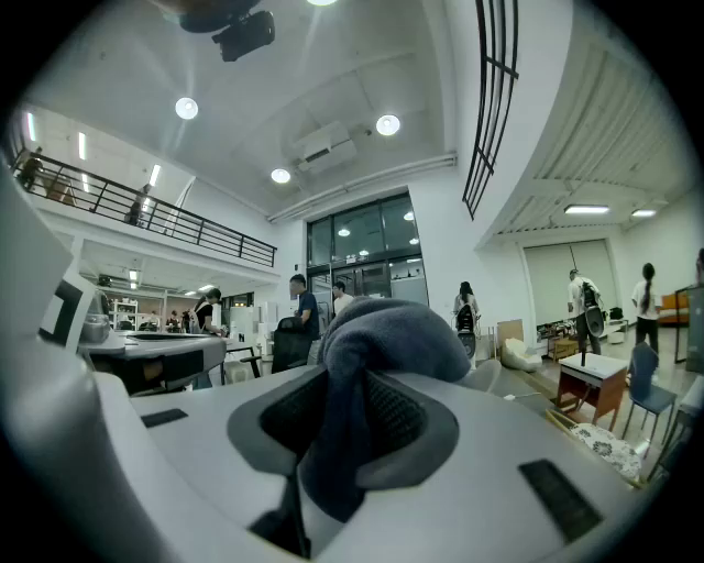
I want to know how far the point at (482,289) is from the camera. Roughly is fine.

300 centimetres.

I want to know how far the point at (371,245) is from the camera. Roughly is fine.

454 centimetres.

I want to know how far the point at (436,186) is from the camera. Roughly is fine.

368 centimetres.

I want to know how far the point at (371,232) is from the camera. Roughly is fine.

462 centimetres.

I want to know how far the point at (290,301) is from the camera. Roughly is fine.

500 centimetres.

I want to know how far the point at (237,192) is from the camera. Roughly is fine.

419 centimetres.

